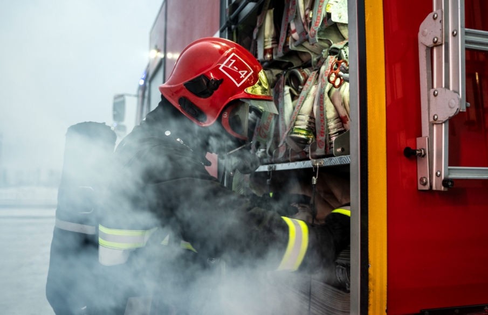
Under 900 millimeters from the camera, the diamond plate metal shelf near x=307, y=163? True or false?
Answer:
false
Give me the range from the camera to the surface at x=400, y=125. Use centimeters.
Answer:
80
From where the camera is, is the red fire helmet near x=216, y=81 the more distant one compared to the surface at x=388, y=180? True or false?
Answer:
true
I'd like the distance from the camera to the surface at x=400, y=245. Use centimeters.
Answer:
79
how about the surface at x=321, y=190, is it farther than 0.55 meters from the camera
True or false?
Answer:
true
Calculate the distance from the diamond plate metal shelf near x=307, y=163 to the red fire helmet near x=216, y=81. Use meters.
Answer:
0.38
